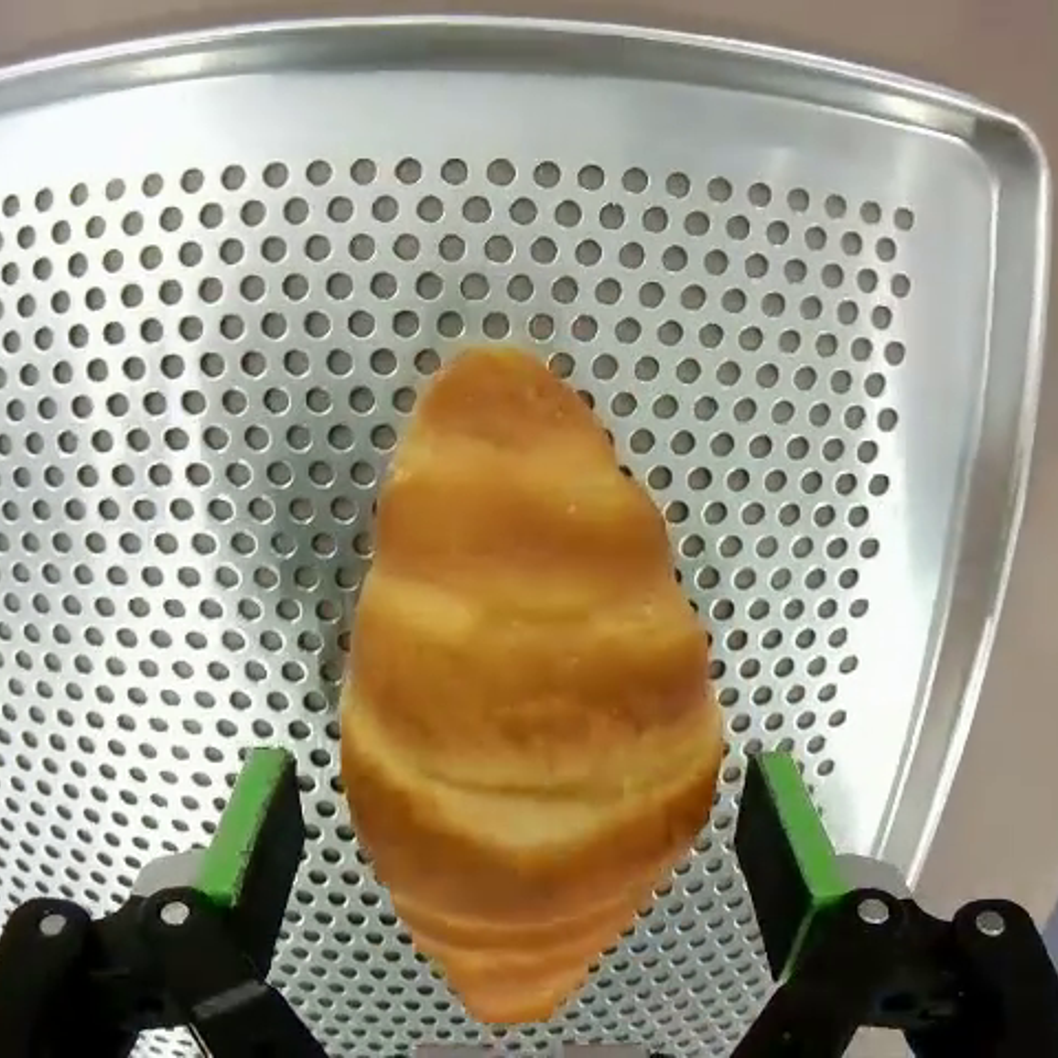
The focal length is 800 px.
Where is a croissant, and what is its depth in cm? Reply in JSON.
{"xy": [523, 664], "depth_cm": 11.7}
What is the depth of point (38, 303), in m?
0.134
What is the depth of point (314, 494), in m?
0.150
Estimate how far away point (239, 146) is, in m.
0.128
